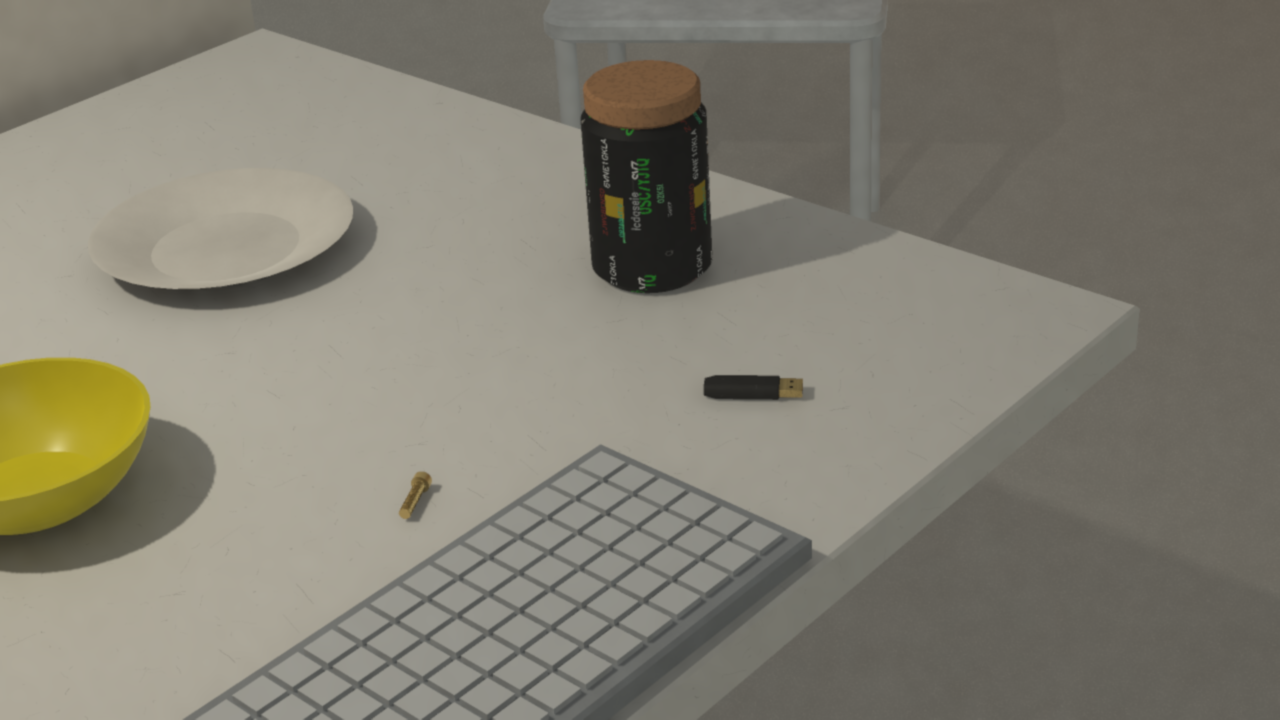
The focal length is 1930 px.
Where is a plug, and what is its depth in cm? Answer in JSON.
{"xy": [752, 387], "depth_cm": 99.5}
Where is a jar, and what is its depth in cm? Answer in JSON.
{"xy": [647, 175], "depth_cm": 105.8}
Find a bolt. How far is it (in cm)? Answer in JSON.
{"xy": [415, 493], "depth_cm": 93.2}
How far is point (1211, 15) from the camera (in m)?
3.572
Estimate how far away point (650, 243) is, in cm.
108.0
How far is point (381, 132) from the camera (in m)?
1.316
